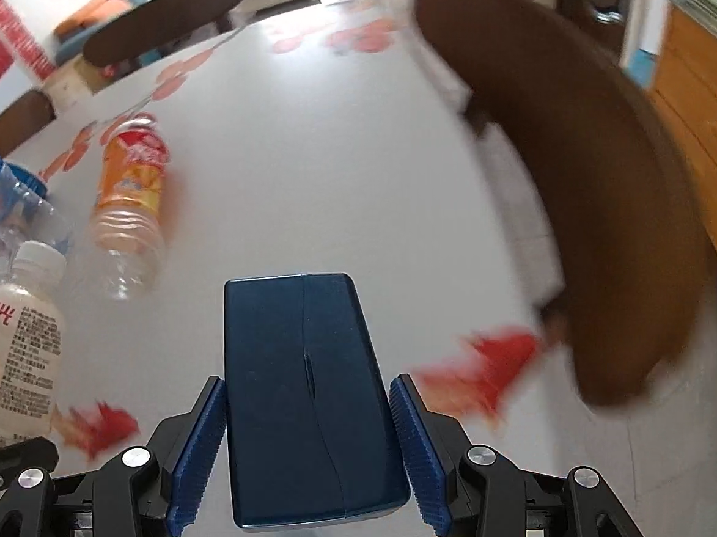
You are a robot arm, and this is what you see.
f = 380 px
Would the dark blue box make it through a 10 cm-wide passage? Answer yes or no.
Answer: yes
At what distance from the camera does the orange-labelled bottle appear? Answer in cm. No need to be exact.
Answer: approx. 27 cm
